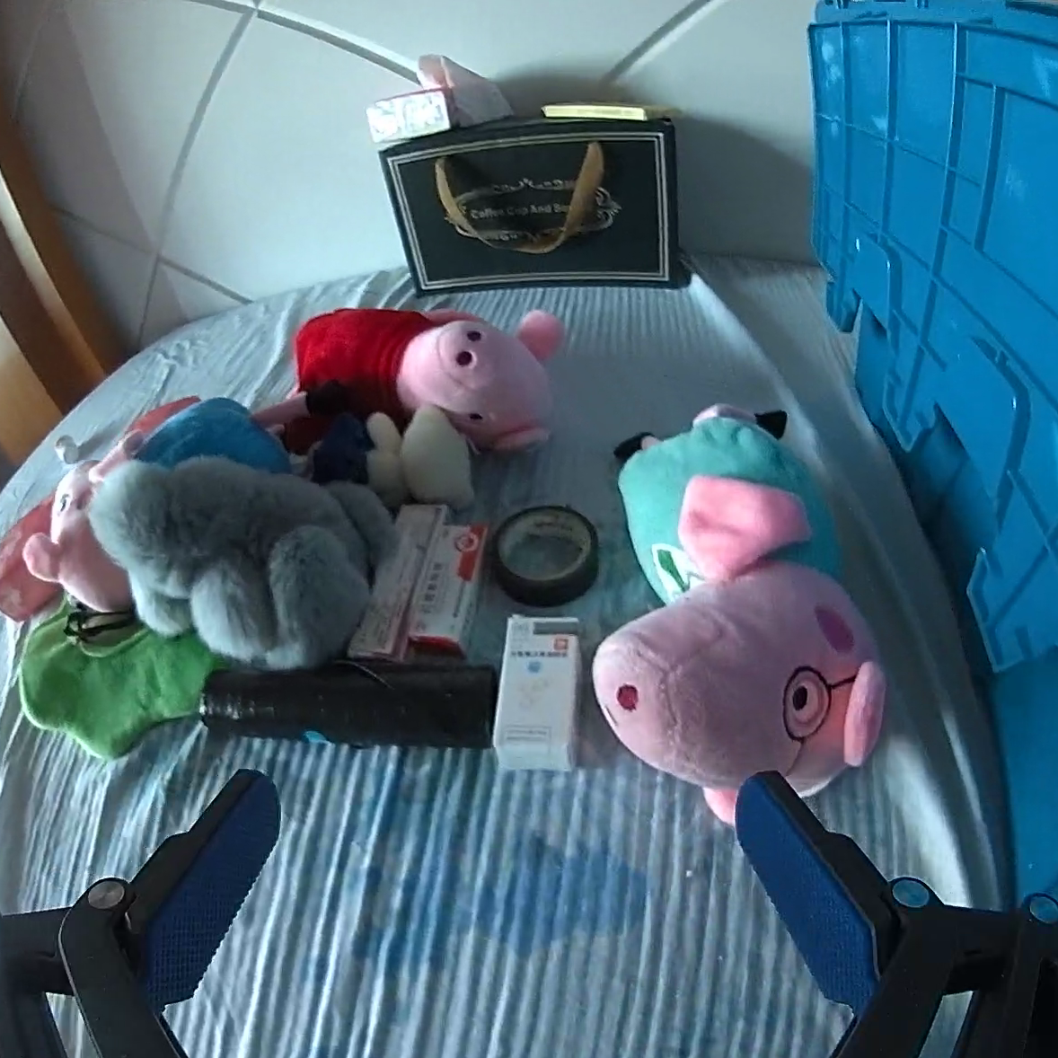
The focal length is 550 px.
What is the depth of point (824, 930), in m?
0.069
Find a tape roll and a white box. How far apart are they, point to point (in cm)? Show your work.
Tape roll: pixel (545, 553), depth ≈ 27.9 cm
White box: pixel (539, 692), depth ≈ 21.8 cm
Gap across the image ≈ 6.2 cm
Depth gap = 27.9 - 21.8 = 6.1 cm
Distance = √(gap across the image² + depth gap²) = √(6.2² + 6.1²) = 8.7 cm
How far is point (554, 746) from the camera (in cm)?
20.5
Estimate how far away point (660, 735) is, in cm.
15.0
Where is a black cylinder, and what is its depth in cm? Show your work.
Location: (350, 706)
Edges: (347, 743), (350, 661)
Apparent size = √((350 - 347)² + (743 - 661)²) = 82 px
Real size ≈ 3.7 cm
Distance = focal length × real size / apparent size = 550 × 3.7 / 82 = 24.8 cm
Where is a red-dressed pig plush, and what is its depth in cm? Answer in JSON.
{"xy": [449, 369], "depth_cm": 26.1}
